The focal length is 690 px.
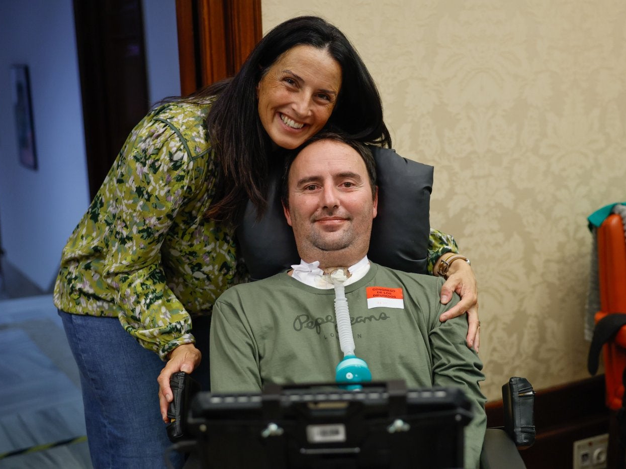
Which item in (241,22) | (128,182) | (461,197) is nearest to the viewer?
(128,182)

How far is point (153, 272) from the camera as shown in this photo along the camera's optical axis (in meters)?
1.57

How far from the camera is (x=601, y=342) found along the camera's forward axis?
2.27 metres

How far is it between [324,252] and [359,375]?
1.26 feet

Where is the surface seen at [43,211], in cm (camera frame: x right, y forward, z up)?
(-202, 520, 18)

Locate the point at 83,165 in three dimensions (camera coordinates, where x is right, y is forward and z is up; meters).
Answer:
(-1.49, 4.50, 0.45)

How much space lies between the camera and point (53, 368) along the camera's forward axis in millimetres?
3625

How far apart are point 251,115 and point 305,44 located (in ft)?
0.65

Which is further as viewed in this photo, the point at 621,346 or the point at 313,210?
the point at 621,346

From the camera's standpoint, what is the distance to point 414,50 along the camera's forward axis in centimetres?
227

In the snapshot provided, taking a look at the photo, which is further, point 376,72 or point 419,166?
point 376,72

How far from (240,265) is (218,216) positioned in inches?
7.8

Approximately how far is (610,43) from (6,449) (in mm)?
2836

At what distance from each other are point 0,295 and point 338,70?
4.40 metres

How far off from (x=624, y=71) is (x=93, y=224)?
2.07m

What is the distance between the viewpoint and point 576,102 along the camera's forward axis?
2.58m

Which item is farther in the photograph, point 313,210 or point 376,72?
point 376,72

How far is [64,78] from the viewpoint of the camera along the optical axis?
452cm

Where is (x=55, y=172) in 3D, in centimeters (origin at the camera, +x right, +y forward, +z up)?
(-184, 496, 44)

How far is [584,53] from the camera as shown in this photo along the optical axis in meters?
2.56

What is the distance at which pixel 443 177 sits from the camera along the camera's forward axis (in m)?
2.40

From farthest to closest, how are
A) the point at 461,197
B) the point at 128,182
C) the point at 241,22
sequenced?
1. the point at 461,197
2. the point at 241,22
3. the point at 128,182

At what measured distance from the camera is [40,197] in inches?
206
